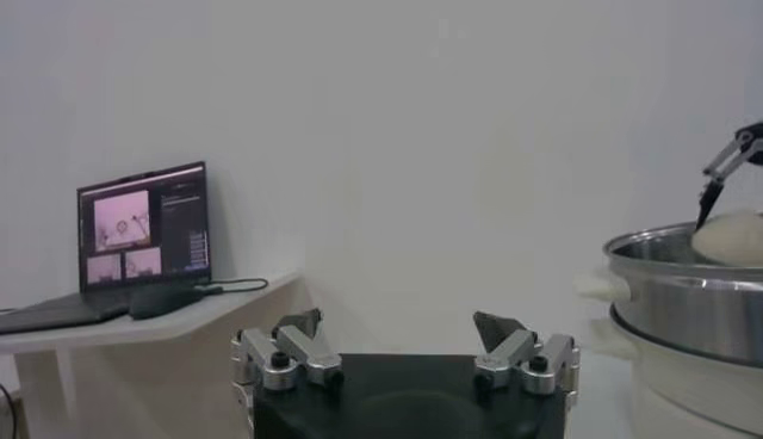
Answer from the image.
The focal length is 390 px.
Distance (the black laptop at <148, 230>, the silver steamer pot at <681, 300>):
96.7 centimeters
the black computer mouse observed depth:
57.1 centimeters
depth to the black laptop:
88.8 centimeters
